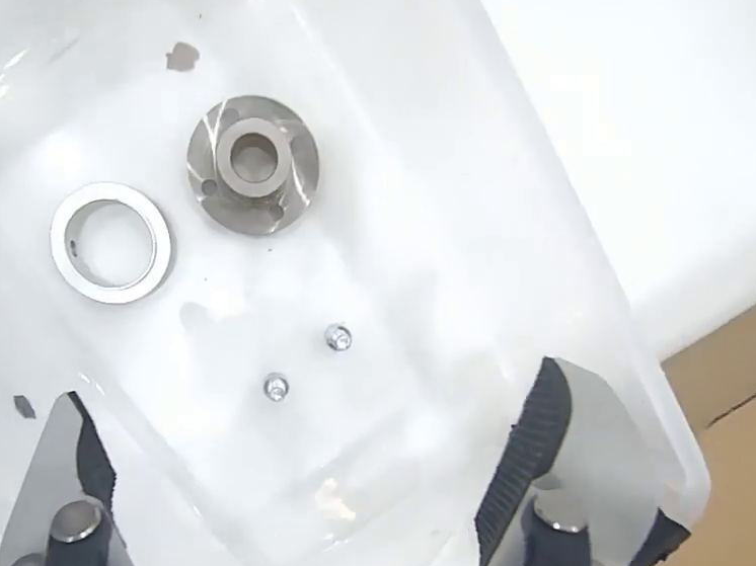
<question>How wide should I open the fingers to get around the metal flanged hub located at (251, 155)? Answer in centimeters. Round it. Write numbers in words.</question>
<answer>six centimetres</answer>
